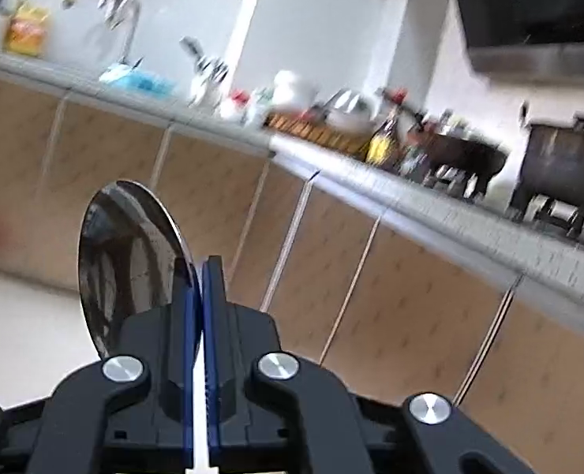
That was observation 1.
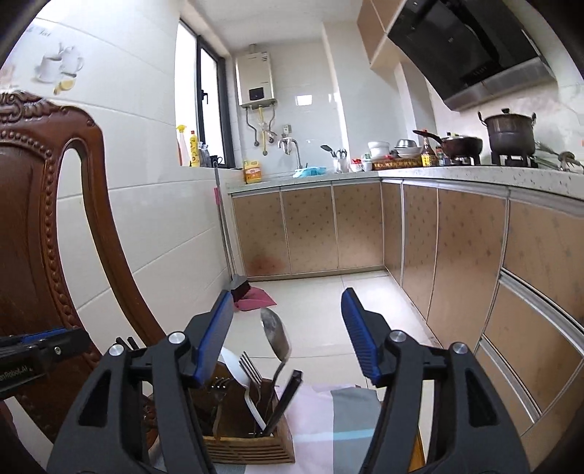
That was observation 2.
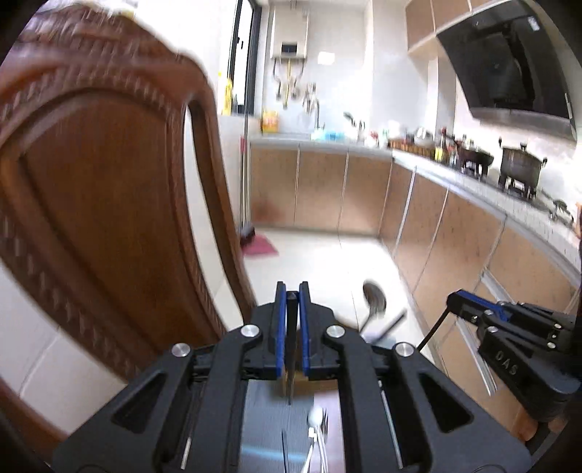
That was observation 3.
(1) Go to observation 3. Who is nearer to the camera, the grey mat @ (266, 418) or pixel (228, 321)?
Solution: That's the grey mat @ (266, 418).
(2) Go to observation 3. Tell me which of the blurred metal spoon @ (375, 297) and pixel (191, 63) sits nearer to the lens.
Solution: Pixel (191, 63), by the look of it.
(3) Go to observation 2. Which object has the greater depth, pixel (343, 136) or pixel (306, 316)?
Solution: Probably pixel (343, 136).
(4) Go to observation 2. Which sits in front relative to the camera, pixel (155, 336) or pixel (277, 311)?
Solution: That's pixel (155, 336).
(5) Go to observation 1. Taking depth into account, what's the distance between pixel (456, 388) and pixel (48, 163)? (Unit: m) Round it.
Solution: Close to 1.4 metres.
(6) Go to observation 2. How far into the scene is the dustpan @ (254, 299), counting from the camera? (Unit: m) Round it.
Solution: About 1.5 metres.
